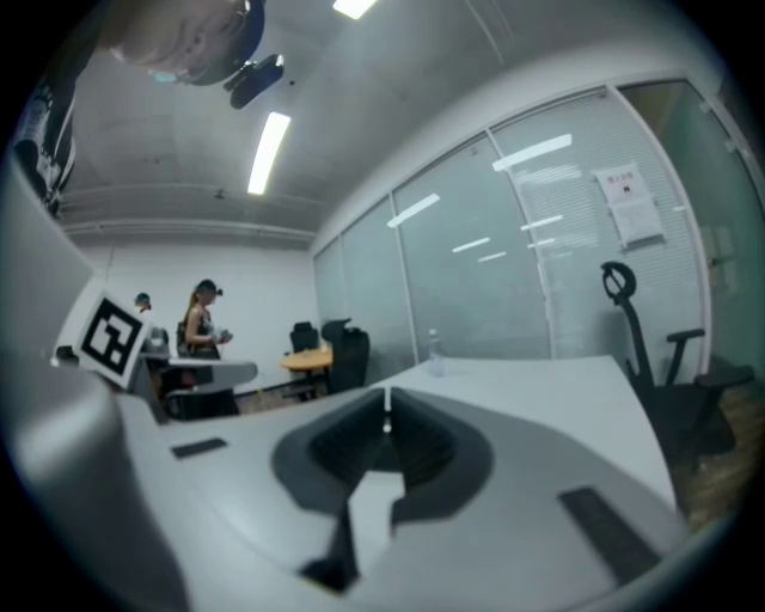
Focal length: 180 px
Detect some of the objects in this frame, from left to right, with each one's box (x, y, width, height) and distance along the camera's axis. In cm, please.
wooden table: [280, 348, 53, 24]; 166.7 cm
black office chair: [290, 322, 29, 31]; 302.0 cm
ceiling light: [387, 194, 53, 34]; 140.8 cm
clear plastic bottle: [428, 329, 17, 49]; 82.7 cm

